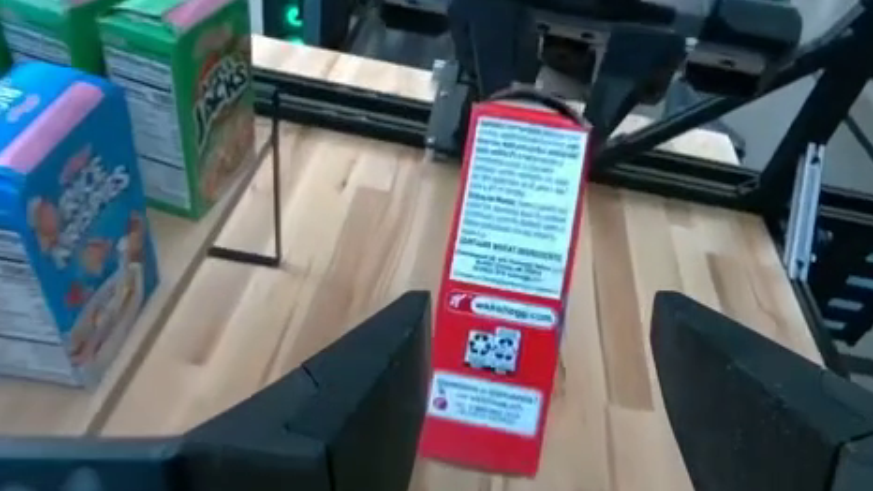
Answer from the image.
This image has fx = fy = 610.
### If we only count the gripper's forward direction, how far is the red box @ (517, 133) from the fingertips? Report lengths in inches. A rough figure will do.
3 inches

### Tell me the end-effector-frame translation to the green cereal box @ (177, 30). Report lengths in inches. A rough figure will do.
7 inches to the left, 2 inches up, 8 inches forward

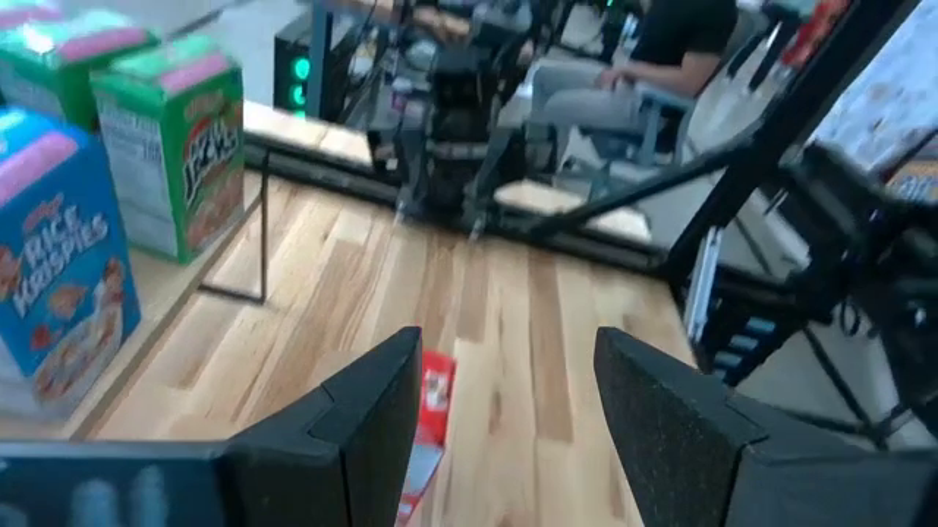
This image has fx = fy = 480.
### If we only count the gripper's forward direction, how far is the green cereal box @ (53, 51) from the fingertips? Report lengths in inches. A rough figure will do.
7 inches

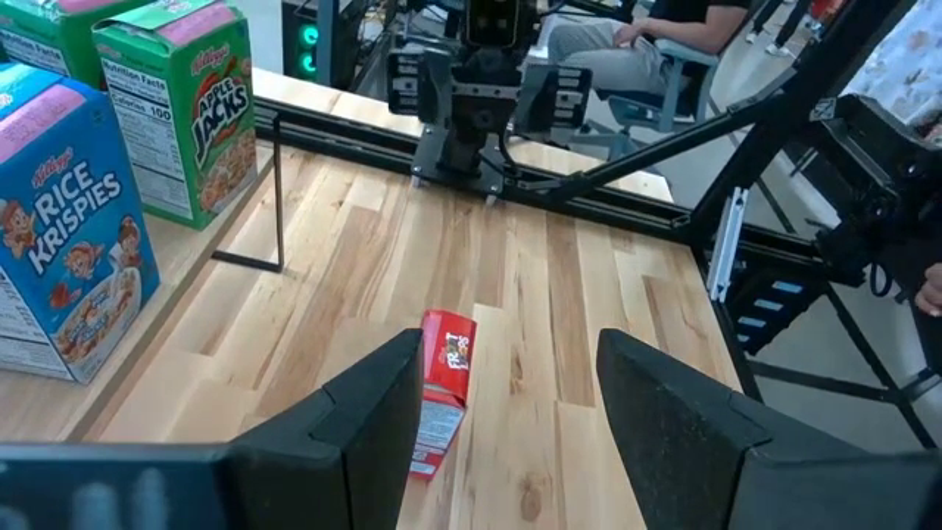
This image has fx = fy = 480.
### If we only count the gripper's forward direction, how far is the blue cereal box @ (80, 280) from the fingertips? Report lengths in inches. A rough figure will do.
4 inches

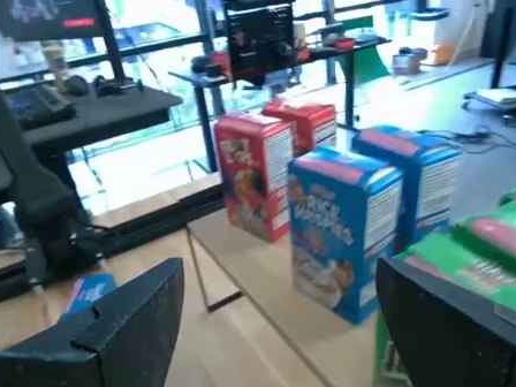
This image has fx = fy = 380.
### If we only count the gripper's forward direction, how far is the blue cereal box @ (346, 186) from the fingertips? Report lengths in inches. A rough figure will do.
5 inches

